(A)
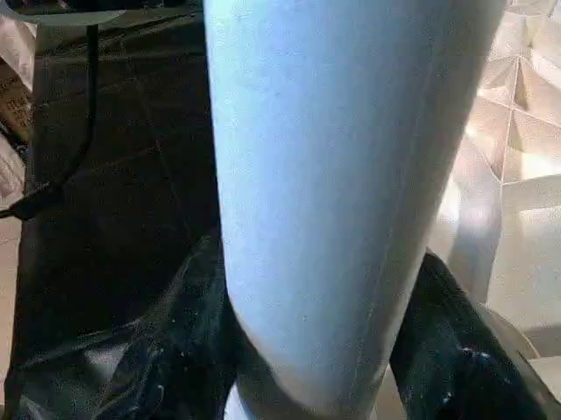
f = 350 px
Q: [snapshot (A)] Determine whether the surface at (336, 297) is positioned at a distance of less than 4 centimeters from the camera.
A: No
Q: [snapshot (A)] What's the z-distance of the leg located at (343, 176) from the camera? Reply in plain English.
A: The z-distance from the camera to the leg located at (343, 176) is 4.9 centimeters.
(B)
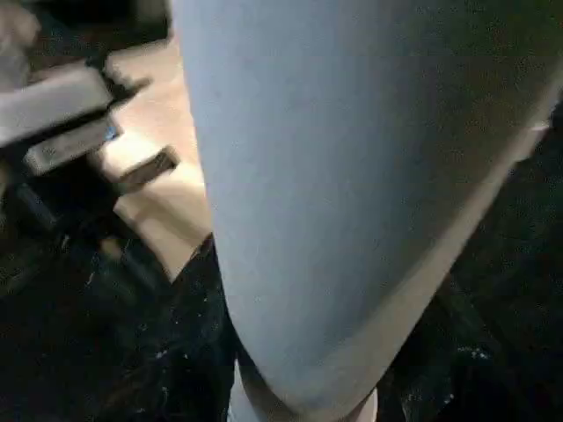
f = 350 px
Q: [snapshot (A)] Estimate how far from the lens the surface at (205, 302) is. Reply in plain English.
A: The range from the camera to the surface at (205, 302) is 6.9 centimeters.
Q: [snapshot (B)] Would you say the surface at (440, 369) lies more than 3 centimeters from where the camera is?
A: Yes
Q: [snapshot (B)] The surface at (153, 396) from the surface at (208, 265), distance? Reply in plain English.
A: Measured in 3D, the distance from the surface at (153, 396) to the surface at (208, 265) is 2.9 centimeters.
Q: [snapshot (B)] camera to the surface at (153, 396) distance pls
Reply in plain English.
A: The depth of the surface at (153, 396) is 5.6 centimeters.
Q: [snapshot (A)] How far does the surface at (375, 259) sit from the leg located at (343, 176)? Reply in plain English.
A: The distance of the leg located at (343, 176) from the surface at (375, 259) is about 1.7 centimeters.
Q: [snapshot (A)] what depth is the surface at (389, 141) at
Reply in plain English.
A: Looking through the camera, the surface at (389, 141) is about 4.7 centimeters away.
